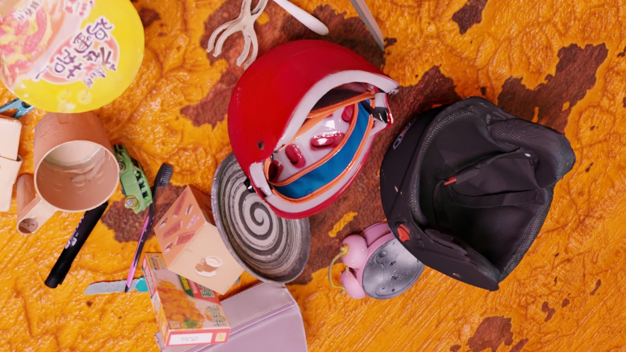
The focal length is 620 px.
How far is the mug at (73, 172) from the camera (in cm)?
68.1
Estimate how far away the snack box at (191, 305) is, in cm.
78.4
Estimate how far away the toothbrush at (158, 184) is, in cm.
80.4
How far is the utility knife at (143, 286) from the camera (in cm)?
85.4
